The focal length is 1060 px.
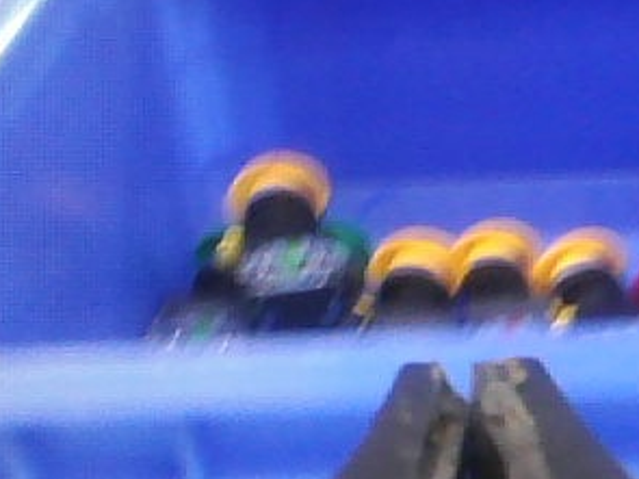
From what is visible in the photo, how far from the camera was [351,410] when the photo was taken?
6.96 inches

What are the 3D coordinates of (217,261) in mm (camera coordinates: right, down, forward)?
(-37, 8, 406)

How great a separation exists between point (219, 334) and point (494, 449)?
0.30 meters

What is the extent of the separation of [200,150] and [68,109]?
6.06 inches

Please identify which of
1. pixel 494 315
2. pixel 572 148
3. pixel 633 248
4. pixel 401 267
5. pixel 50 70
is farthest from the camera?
pixel 572 148

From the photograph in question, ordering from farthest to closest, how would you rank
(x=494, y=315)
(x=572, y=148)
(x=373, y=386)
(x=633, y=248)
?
(x=572, y=148), (x=633, y=248), (x=494, y=315), (x=373, y=386)

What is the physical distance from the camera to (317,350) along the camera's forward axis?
185mm

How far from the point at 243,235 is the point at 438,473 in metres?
0.31

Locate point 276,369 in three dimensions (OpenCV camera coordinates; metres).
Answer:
(-0.007, 0.022, 0.182)

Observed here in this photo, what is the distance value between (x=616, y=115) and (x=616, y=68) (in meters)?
0.03

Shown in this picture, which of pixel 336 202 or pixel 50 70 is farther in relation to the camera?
pixel 336 202

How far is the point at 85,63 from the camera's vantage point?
1.182 ft

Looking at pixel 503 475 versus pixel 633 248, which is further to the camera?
pixel 633 248

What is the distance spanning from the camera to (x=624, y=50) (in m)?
0.46

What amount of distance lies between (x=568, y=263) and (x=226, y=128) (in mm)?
177

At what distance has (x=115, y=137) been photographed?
0.39 metres

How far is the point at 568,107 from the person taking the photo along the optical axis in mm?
481

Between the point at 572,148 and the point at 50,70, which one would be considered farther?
the point at 572,148

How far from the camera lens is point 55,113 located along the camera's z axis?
330 mm

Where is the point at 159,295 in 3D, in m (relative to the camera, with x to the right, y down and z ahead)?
(-0.061, 0.021, 0.422)

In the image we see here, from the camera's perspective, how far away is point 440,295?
0.40m

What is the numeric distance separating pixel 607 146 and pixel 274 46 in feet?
0.53

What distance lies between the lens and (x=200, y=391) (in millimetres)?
179
